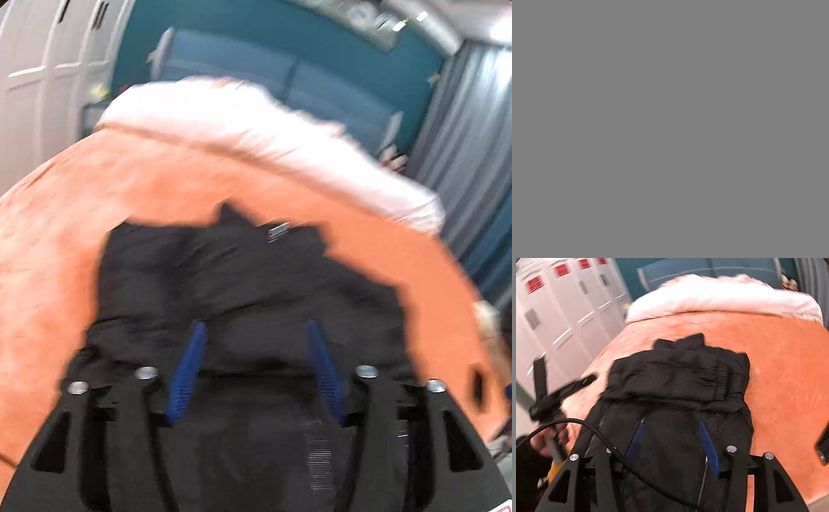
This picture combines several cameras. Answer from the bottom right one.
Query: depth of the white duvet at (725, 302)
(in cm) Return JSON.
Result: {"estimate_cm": 72.0}
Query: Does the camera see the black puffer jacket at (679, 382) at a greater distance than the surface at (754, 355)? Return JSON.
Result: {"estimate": false}
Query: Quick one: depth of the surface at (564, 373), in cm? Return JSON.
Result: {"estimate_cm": 107.3}
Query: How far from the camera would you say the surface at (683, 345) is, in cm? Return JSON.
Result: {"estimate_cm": 47.3}
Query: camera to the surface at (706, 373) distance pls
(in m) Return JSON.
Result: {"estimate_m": 0.329}
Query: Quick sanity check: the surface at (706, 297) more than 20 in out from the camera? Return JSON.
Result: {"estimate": true}
